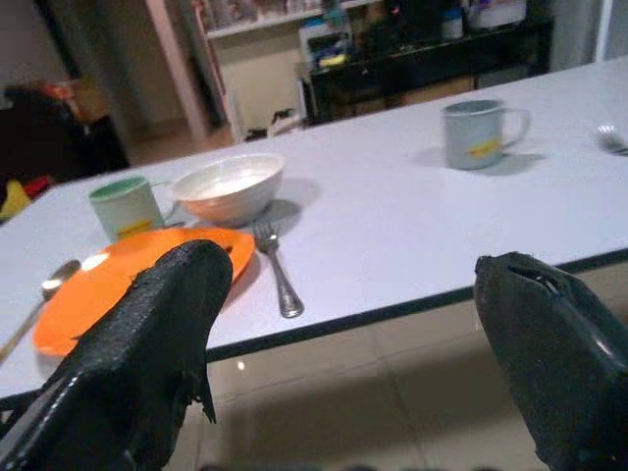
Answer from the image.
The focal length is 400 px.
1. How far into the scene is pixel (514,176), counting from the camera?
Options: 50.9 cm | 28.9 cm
50.9 cm
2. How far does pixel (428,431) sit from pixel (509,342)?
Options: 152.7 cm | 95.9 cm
95.9 cm
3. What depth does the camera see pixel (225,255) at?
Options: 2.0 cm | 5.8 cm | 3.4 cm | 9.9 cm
9.9 cm
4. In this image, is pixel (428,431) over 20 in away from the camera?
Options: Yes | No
Yes
